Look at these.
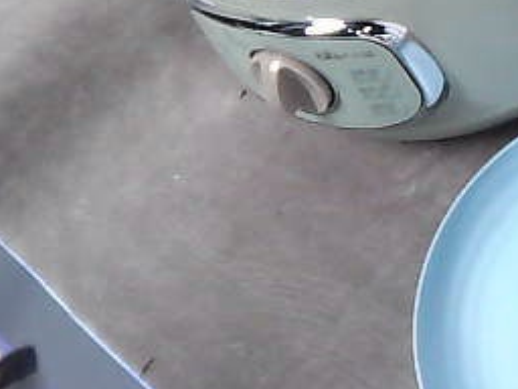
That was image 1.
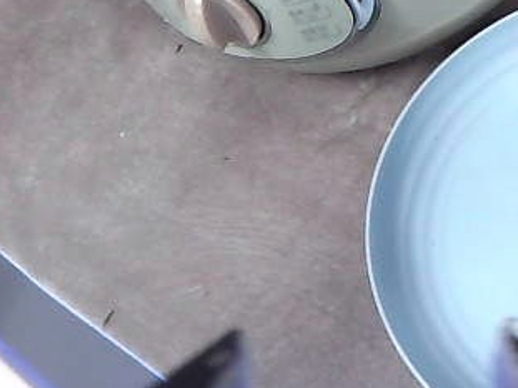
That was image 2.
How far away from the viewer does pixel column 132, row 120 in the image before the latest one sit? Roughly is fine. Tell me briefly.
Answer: Roughly 56 cm from the viewpoint.
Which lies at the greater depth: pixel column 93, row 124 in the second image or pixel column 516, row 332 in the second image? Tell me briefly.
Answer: It would be pixel column 93, row 124 in the second image.
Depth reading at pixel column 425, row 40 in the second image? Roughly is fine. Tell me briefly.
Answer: Maybe 33 cm.
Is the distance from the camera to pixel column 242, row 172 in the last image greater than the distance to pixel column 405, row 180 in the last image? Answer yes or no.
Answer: yes
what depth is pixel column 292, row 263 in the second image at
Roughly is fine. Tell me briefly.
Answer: It's about 36 cm away.
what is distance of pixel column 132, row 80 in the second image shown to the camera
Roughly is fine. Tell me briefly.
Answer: Approximately 46 cm.
